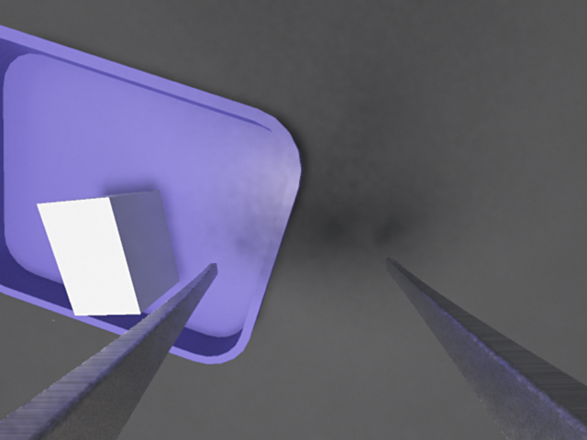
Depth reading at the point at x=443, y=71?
~13.0 cm.
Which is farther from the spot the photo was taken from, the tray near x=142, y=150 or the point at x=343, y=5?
The tray near x=142, y=150.
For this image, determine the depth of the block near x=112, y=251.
~12.8 cm.
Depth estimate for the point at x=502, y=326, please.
~16.1 cm.
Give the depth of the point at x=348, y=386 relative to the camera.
~18.5 cm.
